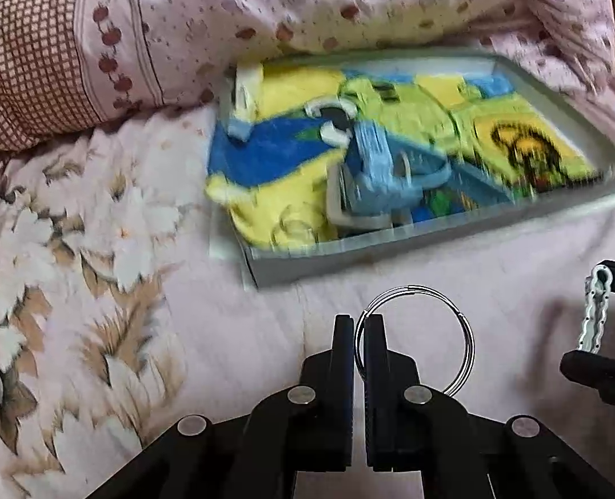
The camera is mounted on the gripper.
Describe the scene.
A black gripper reaches over a pale floral cloth, with a thin silvery ring at its fingertips. Behind it is a grey-edged tray with a blue, yellow and green interior, holding a blue clip-like object and a dark beaded strand among other small items. Another dark object with a pale, chain-like piece is partly visible at the right edge.
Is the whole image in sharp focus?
No, the image is somewhat soft and blurry, especially toward the background.
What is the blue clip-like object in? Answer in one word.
Tray
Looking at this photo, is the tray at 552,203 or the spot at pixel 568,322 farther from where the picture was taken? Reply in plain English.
Of the pair the tray at 552,203 and the spot at pixel 568,322, the one farther out is the tray at 552,203.
